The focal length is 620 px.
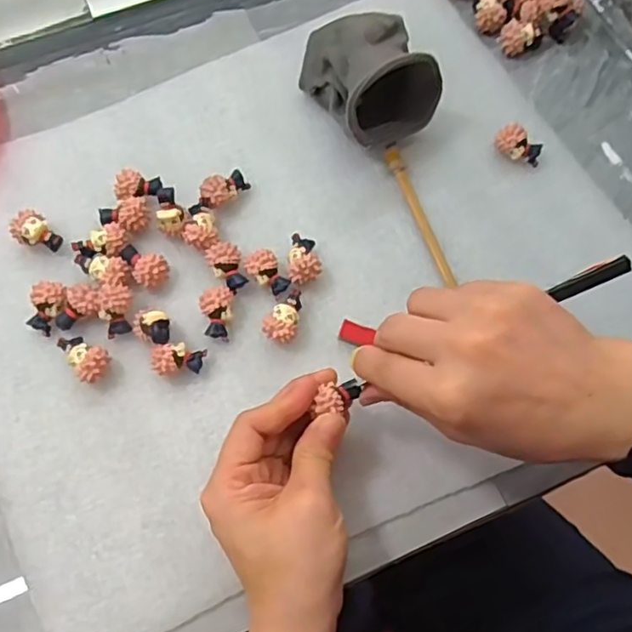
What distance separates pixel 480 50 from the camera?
1.498 feet

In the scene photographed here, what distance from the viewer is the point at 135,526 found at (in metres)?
0.33

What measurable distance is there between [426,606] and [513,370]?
0.32 meters

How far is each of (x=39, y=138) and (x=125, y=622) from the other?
1.020 ft

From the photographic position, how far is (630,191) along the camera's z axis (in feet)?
1.38

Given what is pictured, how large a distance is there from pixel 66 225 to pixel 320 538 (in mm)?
253

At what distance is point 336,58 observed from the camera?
389 mm

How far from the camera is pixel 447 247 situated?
1.296 feet

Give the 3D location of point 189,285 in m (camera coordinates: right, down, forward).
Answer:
(-0.078, -0.019, 0.382)

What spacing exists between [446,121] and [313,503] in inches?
10.85

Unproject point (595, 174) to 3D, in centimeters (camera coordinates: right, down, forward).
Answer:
(18.7, -9.5, 42.3)

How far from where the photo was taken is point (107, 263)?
367mm

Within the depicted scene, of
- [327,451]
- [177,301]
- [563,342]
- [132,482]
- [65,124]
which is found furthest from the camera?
[65,124]

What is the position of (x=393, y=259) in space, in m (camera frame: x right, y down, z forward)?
(0.048, -0.035, 0.389)

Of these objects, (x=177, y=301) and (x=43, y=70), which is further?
(x=43, y=70)

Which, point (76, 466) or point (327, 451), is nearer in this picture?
point (327, 451)

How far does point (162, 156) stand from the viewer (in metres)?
0.41

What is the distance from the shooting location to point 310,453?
0.30 metres

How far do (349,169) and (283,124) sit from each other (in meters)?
0.06

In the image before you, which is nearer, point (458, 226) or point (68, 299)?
point (68, 299)

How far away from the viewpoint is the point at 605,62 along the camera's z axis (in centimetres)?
45.9

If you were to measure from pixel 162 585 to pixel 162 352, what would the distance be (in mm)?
121

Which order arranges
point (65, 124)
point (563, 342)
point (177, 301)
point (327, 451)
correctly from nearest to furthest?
point (563, 342)
point (327, 451)
point (177, 301)
point (65, 124)
